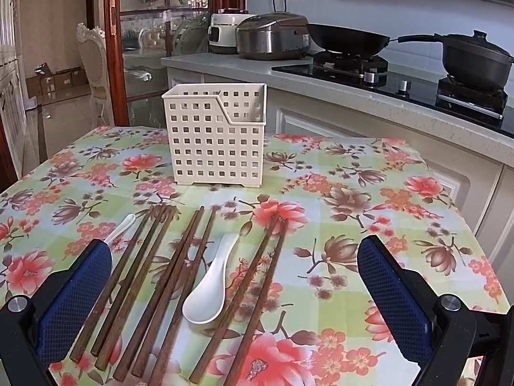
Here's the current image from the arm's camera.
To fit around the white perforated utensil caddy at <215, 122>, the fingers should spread 14 centimeters.
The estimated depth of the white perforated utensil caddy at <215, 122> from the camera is 42 centimeters.
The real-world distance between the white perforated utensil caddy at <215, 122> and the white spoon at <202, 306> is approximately 26 centimeters.
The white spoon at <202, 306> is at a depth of 25 centimeters.
